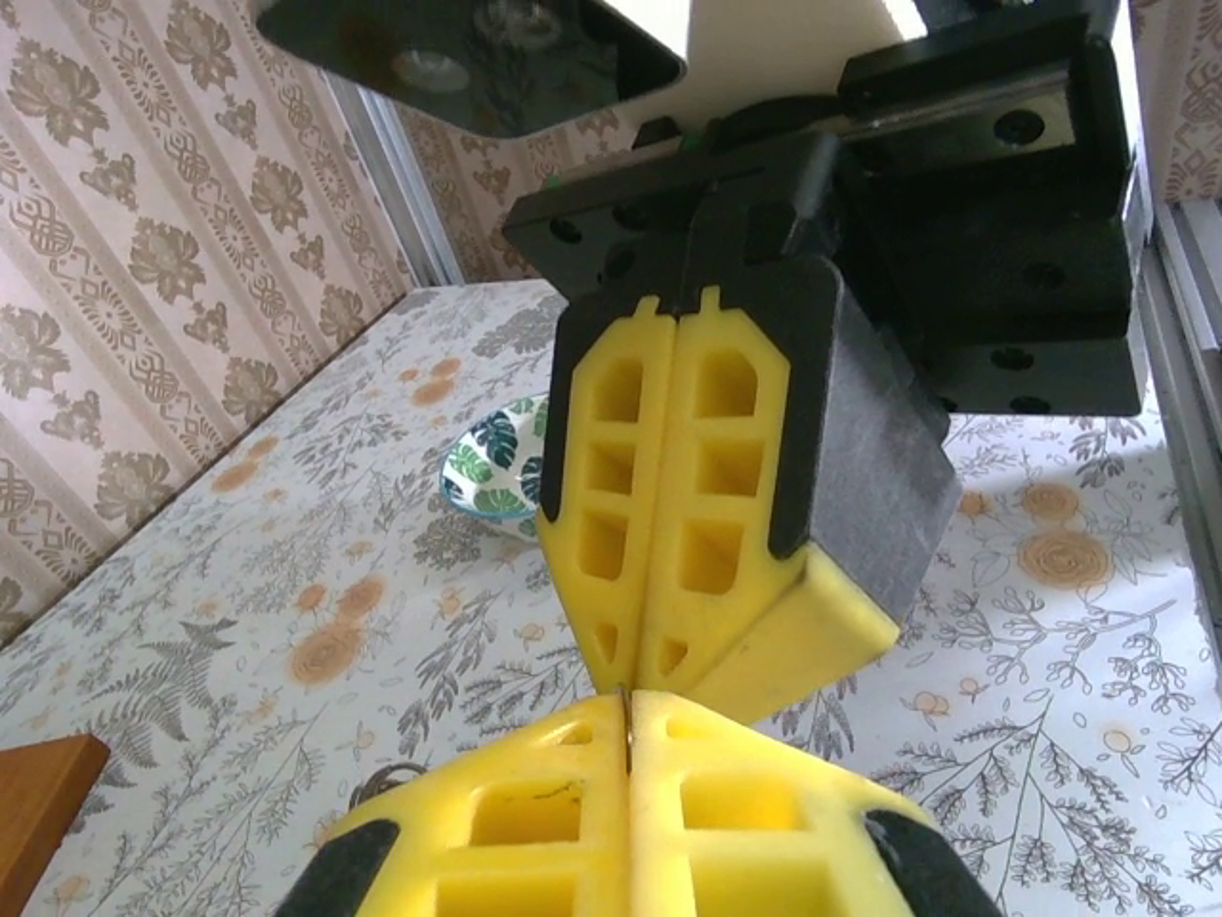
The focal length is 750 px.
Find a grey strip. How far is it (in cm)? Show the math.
Pixel: (379, 138)
Edge pixels: (377, 186), (419, 168)
Apparent span = √((419 − 377)² + (186 − 168)²) = 46 px
Physical span ≈ 5.2 cm
Depth = focal length × physical span ÷ apparent span = 750 × 5.2 ÷ 46 = 84.8 cm
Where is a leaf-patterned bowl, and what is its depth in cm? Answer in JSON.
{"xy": [493, 463], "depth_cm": 48.8}
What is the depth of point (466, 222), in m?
0.867
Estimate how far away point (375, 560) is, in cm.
49.2
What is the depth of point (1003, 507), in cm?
39.2
